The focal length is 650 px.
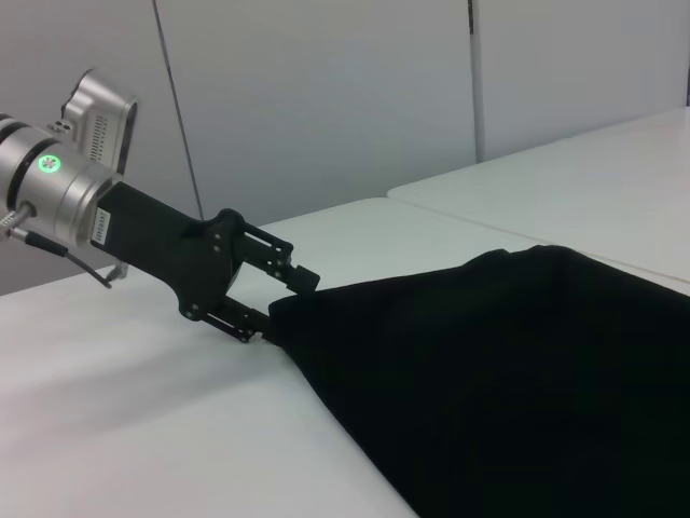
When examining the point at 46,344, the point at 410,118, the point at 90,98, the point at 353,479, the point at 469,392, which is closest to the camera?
the point at 353,479

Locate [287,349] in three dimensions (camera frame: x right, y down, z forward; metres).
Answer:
(-0.043, 0.060, 0.442)

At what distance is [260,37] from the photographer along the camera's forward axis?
2.635 feet

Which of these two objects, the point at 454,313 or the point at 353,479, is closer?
the point at 353,479

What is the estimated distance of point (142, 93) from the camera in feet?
2.671

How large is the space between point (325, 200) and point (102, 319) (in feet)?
1.339

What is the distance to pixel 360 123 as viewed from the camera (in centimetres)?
88.1

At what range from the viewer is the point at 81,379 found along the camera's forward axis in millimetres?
458

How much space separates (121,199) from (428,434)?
23.6 centimetres

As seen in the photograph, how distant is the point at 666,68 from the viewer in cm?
102.8

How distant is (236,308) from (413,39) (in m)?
0.550

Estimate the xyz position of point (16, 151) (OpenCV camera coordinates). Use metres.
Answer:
(-0.201, -0.065, 0.396)

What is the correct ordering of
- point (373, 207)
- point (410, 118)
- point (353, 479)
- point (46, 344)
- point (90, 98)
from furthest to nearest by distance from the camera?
point (410, 118), point (373, 207), point (46, 344), point (90, 98), point (353, 479)

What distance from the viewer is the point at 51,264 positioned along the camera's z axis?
33.02 inches

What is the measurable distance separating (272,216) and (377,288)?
40.9 centimetres

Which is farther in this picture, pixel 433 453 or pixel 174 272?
pixel 174 272

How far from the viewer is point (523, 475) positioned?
0.992 ft

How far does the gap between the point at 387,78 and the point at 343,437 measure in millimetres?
624

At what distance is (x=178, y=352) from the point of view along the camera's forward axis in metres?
0.478

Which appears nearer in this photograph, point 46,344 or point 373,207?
point 46,344

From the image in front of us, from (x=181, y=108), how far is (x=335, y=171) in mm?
215

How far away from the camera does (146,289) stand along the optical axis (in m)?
0.611

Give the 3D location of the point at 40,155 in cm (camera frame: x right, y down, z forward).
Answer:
(-18.9, -6.3, 40.0)
